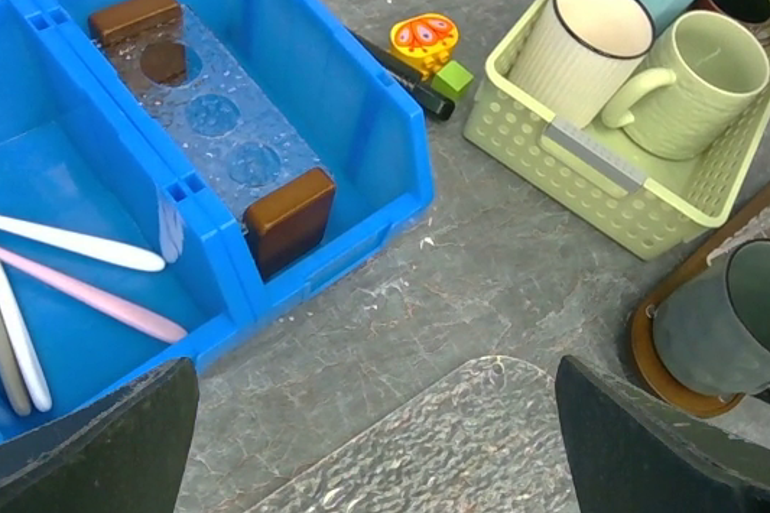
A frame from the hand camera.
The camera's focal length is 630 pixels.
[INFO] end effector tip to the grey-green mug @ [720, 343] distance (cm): 32.6
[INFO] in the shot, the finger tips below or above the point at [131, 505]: above
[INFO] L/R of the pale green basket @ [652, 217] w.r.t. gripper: right
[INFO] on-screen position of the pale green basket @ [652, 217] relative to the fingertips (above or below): above
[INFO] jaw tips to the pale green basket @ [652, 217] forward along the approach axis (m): 0.262
